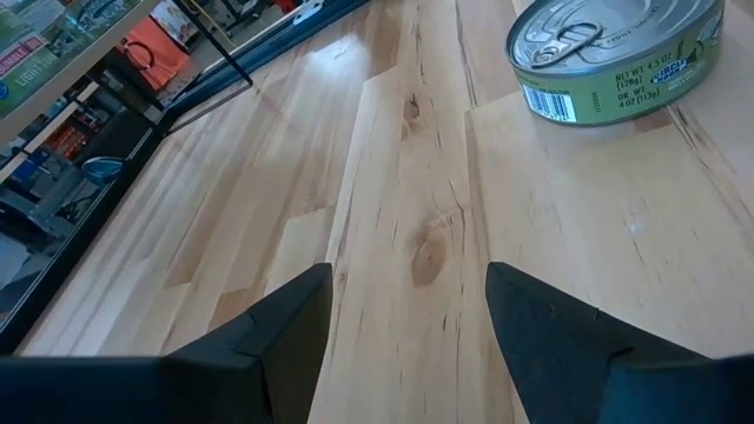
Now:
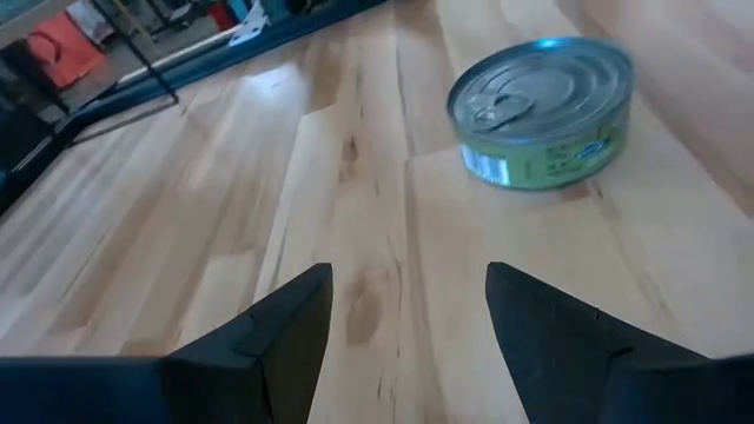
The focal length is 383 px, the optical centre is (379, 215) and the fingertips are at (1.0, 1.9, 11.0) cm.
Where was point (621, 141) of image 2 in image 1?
[712, 58]
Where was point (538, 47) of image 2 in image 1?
out of view
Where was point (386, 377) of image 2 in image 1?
[451, 312]
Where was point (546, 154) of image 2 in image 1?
[615, 82]
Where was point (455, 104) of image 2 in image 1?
[515, 43]
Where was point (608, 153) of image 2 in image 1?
[695, 73]
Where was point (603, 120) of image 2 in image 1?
[684, 35]
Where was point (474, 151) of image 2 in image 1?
[535, 90]
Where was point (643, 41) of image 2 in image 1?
out of view
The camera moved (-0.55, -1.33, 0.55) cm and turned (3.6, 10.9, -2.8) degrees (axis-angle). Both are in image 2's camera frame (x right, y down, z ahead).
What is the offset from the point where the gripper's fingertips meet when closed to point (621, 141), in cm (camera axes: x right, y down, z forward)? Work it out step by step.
Same point in image 1: (712, 58)
Lens distortion: small
Without the rotation = (712, 58) rotated by (-3.6, -10.9, 2.8) degrees = (601, 116)
Disparity in y = 116 - 141 = -25 px
Pixels from centre = 116 - 215 = -99 px
Depth = (focal length * move down - pixels from centre * move ahead) / disparity = (383 * (-1.33) - (-99) * 0.55) / (-25) = (-509.39 - (-54.45)) / (-25) = -454.94 / (-25) = 18.2 cm
Right of the camera = (x - centre x) * depth / focal length = (621 - 379) * 18.2 / 383 = 11.5 cm
Down from the camera = (y - centre y) * depth / focal length = (141 - 215) * 18.2 / 383 = -3.5 cm
Offset = (right, down, depth) - fingertips = (11.5, -3.5, 18.2) - (1.0, 1.9, 11.0) = (10.5, -5.4, 7.2) cm
Between the fingers? no
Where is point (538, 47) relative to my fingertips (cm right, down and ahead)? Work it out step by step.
Same point in image 1: out of view, so can't triangulate
Depth by eye: about 20.2 cm
Right of the camera = (x - centre x) * depth / focal length = (538 - 379) * 20.2 / 383 = 8.4 cm
Down from the camera = (y - centre y) * depth / focal length = (47 - 215) * 20.2 / 383 = -8.9 cm
Offset = (right, down, depth) - fingertips = (8.4, -8.9, 20.2) - (1.0, 1.9, 11.0) = (7.4, -10.8, 9.2) cm
Between the fingers? no
